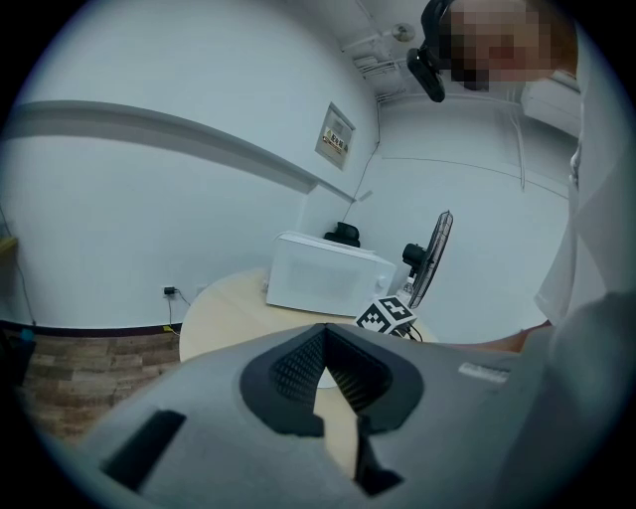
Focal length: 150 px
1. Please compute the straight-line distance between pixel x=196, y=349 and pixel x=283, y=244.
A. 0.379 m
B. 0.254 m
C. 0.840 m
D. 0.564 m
A. 0.379 m
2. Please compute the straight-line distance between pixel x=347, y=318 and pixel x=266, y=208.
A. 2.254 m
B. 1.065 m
B. 1.065 m
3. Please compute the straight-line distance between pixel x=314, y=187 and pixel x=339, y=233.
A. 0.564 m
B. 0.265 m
A. 0.564 m
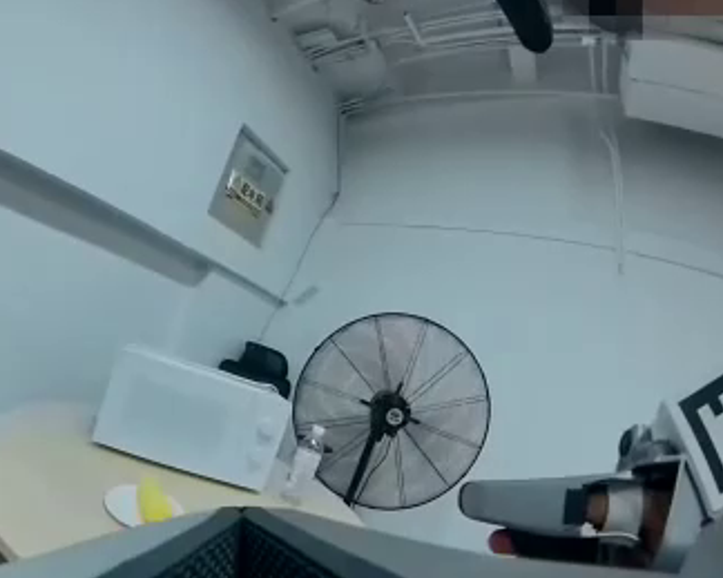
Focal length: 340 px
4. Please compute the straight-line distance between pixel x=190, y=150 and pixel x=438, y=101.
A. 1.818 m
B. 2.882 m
A. 1.818 m
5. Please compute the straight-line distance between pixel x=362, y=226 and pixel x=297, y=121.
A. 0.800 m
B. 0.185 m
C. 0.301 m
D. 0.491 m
A. 0.800 m
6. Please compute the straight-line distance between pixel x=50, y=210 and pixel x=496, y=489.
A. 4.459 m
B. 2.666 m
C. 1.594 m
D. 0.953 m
C. 1.594 m
